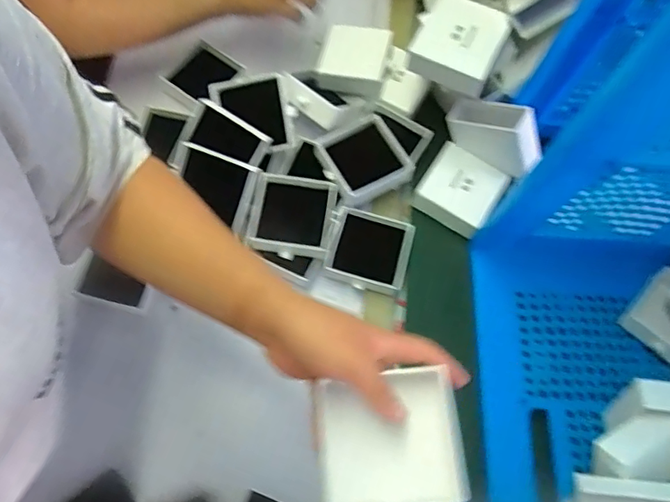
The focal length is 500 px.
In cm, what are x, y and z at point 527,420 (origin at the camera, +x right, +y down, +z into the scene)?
(21.5, 19.2, 56.8)

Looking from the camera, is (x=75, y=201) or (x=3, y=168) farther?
(x=75, y=201)

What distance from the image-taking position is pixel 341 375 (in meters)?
0.337

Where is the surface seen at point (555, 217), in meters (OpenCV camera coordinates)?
(0.241, -0.035, 0.564)

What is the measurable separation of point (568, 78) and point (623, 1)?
0.112 metres

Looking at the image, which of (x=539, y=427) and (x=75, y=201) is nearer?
(x=75, y=201)

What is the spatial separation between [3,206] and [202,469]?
0.377 meters

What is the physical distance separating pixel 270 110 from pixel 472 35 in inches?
10.05

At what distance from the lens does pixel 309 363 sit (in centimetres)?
34.1

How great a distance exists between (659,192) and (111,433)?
623 millimetres

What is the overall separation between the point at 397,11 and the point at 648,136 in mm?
548

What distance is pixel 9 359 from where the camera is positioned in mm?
271

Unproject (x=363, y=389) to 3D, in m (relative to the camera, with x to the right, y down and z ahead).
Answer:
(0.019, 0.094, 0.336)

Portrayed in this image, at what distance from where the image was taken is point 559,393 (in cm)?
59.0

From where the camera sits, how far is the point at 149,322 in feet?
1.938

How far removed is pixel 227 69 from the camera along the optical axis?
0.727 metres

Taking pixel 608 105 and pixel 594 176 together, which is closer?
pixel 608 105

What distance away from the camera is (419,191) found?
66.2cm

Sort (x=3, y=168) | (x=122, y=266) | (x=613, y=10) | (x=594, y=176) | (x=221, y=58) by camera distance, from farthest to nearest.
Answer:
(x=221, y=58) > (x=613, y=10) > (x=594, y=176) > (x=122, y=266) > (x=3, y=168)

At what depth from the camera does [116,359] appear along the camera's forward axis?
1.839 ft

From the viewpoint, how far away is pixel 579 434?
22.69 inches

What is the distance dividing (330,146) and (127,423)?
410mm

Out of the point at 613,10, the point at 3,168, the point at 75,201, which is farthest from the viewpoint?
the point at 613,10
